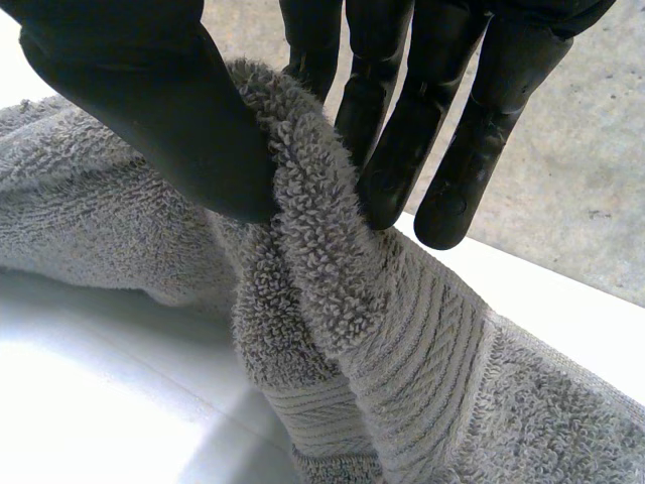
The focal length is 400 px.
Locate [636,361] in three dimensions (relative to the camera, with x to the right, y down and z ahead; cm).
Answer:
(38.7, 15.0, 48.0)

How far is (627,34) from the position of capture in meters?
0.523

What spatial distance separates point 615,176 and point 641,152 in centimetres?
4.3

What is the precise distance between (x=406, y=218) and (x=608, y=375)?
351 mm

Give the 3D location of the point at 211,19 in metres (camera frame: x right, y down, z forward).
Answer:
(-0.206, -0.418, 0.752)

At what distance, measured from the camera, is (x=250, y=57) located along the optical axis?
73.8cm

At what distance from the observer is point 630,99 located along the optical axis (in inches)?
21.25

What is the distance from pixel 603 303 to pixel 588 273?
2.01 inches

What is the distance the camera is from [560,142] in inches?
23.02

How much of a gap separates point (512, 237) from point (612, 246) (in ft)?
0.453

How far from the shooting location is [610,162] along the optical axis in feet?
1.862

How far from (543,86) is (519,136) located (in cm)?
7.6

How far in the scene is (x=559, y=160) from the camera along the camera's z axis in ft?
1.941

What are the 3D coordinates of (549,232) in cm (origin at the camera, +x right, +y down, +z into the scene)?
(36.4, -1.0, 62.3)

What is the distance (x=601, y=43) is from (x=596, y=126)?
109mm

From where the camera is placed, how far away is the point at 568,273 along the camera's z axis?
0.627 meters

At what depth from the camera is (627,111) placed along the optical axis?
54.4 cm

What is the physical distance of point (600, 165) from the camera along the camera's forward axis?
0.573 meters
